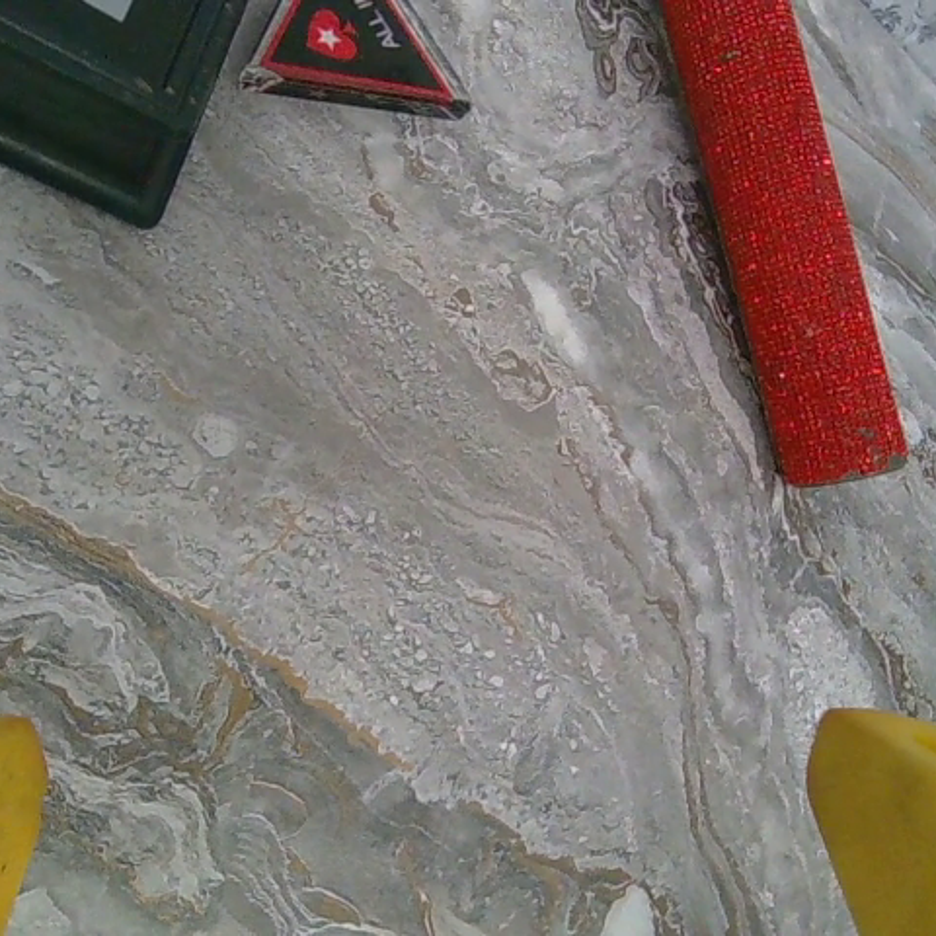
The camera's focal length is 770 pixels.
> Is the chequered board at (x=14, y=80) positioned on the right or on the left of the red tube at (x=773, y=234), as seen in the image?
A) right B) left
B
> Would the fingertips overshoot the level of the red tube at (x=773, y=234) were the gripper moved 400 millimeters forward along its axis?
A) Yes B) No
A
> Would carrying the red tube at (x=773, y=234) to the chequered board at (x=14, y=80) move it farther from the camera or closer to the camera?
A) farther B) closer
B
